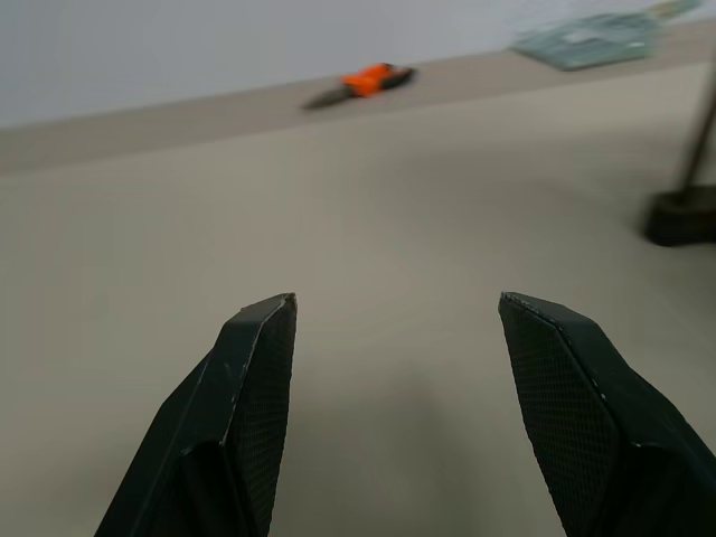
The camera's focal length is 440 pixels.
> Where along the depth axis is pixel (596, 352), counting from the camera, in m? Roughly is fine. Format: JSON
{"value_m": 0.07}
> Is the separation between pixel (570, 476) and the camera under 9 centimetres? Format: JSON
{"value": true}
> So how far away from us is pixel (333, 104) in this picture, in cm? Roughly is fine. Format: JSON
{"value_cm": 48}
